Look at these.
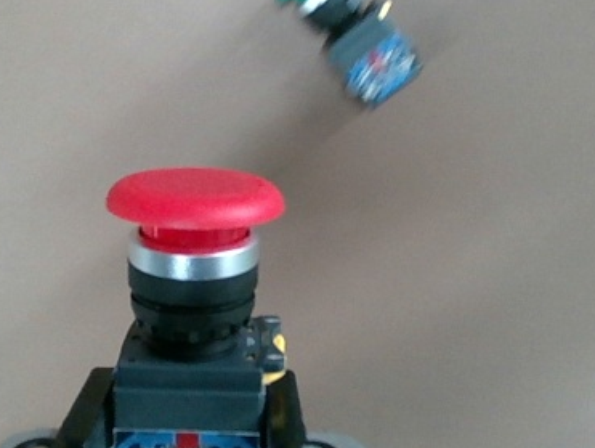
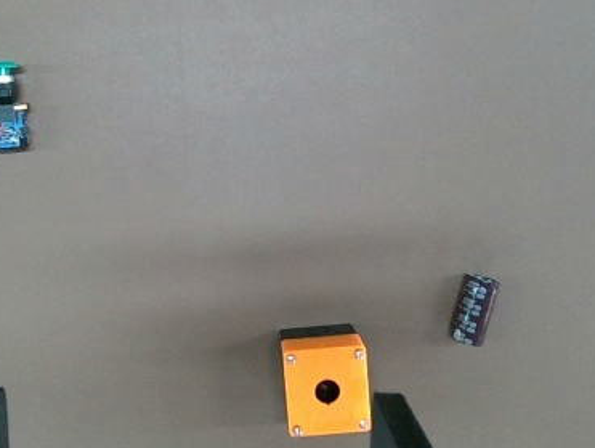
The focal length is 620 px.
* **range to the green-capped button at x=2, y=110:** 0.526 m
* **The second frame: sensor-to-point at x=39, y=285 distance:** 0.583 m
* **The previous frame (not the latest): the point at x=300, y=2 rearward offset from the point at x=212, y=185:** 0.166 m
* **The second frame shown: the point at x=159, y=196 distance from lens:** 0.579 m
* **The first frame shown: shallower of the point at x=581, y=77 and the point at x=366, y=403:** the point at x=581, y=77
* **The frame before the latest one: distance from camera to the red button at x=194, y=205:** 0.129 m
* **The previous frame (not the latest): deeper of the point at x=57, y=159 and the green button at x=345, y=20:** the point at x=57, y=159
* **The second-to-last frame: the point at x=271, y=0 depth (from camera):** 0.329 m
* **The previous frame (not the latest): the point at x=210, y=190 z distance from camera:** 0.136 m
